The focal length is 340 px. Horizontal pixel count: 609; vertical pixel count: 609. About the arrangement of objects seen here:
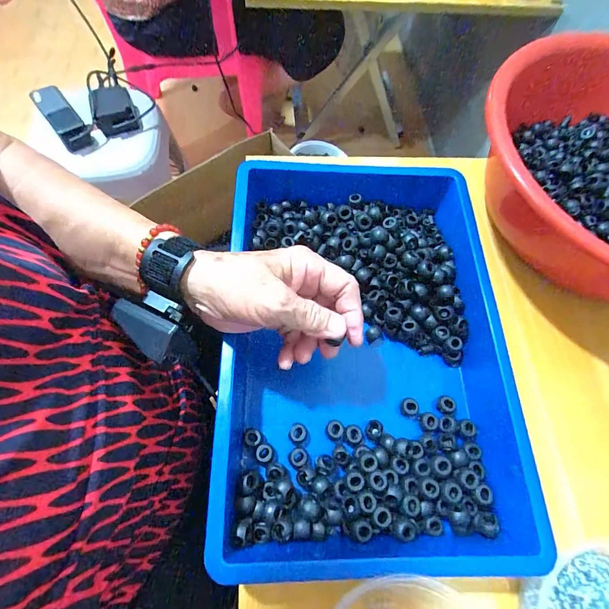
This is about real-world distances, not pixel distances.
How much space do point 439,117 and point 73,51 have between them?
1.42m

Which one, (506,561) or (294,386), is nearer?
(506,561)

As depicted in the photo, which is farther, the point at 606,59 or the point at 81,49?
the point at 81,49

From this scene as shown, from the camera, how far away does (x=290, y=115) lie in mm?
1162

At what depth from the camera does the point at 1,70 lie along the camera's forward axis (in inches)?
55.04

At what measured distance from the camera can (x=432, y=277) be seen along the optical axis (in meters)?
0.35

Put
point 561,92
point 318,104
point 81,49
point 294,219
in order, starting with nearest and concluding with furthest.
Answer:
point 294,219 < point 561,92 < point 318,104 < point 81,49

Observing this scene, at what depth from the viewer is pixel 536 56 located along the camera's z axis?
37.3 cm

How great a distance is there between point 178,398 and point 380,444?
0.648 ft

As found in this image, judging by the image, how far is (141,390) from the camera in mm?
284

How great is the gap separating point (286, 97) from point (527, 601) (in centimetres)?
120.5

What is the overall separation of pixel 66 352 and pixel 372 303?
265 millimetres

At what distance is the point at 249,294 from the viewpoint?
0.24 metres

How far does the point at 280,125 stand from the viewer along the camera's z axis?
122.3 cm

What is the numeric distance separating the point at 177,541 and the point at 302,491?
0.494 feet

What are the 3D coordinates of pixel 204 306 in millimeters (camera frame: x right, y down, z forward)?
(-74, 2, 253)

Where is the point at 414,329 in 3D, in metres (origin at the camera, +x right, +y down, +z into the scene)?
(0.111, 0.026, 0.348)

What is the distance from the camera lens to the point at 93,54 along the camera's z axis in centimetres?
133.5

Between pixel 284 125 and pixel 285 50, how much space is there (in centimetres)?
38.8

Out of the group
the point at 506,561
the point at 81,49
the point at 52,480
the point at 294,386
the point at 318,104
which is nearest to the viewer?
the point at 52,480

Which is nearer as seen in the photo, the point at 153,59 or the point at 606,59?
the point at 606,59

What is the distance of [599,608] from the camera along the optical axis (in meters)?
0.28

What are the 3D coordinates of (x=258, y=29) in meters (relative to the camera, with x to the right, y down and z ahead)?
(-0.100, -0.602, 0.754)
